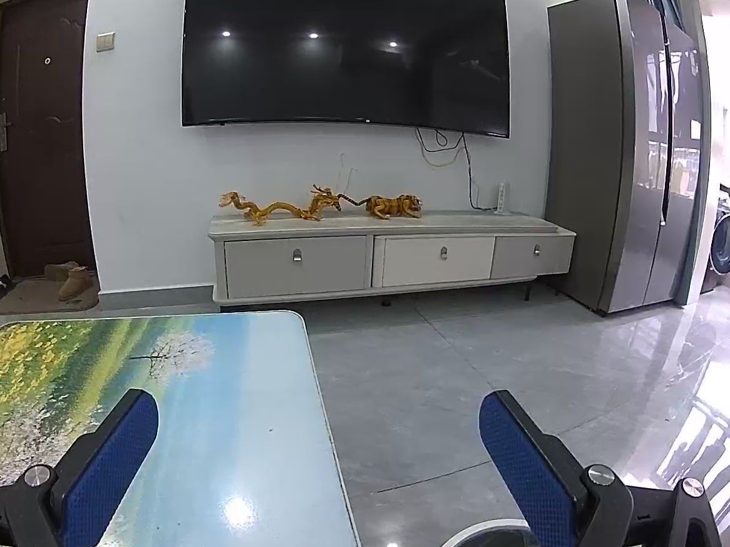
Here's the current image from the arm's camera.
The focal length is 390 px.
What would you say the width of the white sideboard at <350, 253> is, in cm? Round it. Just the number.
32
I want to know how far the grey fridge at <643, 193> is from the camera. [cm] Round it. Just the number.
138
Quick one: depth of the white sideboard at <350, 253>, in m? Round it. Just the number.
1.53
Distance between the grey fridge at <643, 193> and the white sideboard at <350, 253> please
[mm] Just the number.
1541
